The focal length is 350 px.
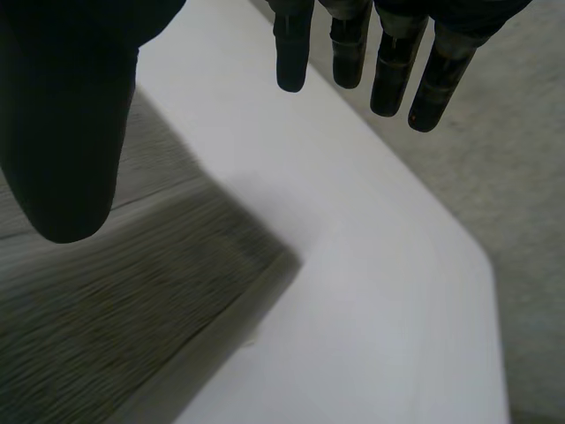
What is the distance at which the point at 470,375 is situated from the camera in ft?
1.233

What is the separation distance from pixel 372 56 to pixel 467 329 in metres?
0.462

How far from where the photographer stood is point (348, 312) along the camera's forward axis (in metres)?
0.307

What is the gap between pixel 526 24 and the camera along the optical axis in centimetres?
50.4

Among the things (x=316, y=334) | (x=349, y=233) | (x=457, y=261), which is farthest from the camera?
(x=457, y=261)

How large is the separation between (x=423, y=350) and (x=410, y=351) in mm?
23

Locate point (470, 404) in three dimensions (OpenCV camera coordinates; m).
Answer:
(0.192, 0.196, 0.347)

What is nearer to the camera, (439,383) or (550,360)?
(439,383)

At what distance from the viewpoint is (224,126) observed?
0.369m

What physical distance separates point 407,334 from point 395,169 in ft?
1.099

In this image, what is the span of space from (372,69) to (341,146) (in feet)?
0.647

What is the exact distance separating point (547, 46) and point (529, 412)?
0.729m

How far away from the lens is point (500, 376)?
0.418 meters

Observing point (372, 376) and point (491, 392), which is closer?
point (372, 376)

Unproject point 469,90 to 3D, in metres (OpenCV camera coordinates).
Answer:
(0.312, -0.195, 0.566)

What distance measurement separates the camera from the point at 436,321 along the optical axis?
0.390m

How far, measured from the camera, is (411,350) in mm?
335

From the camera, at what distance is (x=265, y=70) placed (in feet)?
1.718

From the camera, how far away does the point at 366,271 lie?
36.0cm

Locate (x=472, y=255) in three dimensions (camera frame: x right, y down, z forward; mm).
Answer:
(335, 81, 600)

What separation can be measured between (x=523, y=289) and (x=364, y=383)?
1.776 ft

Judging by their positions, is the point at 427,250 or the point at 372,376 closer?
the point at 372,376

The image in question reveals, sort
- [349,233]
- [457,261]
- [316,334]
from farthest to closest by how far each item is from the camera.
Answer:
[457,261] > [349,233] > [316,334]
